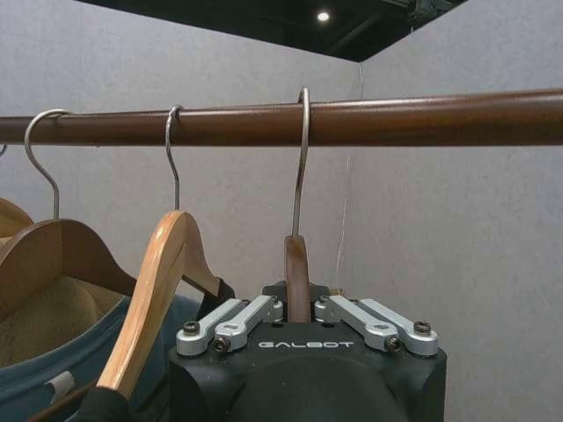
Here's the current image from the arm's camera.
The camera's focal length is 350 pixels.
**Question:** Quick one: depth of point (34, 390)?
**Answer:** The depth is 25.9 cm.

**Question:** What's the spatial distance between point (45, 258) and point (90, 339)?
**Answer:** The distance is about 7.7 cm.

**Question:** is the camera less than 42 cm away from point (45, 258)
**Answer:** yep

